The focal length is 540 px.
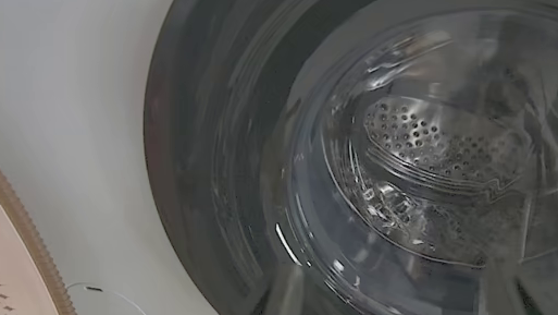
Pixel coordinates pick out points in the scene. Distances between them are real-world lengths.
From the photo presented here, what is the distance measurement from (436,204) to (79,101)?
304 mm

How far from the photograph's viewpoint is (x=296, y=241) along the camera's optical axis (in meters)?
0.462

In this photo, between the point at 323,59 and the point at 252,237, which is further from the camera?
the point at 252,237

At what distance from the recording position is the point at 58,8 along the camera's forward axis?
0.431m

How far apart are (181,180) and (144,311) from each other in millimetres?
226

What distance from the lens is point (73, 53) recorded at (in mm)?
448

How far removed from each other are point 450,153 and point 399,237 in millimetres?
101

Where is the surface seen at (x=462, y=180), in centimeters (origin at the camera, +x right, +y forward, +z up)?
(15.2, 42.5, -1.9)

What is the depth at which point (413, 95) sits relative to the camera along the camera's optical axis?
1.295 feet

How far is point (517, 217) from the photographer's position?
41.9 cm

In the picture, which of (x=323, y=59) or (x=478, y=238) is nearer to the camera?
(x=323, y=59)

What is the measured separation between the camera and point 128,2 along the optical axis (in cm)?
40.7

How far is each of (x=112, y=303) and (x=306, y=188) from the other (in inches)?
11.35

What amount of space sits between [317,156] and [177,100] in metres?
0.112

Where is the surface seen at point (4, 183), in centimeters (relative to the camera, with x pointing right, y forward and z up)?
(-19.2, 42.5, -2.0)

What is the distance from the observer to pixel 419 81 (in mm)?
385

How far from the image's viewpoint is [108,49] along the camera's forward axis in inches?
17.09

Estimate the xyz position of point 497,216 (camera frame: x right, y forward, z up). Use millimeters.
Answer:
(186, 428, -50)

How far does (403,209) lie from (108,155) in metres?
0.257

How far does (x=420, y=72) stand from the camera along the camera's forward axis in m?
0.379
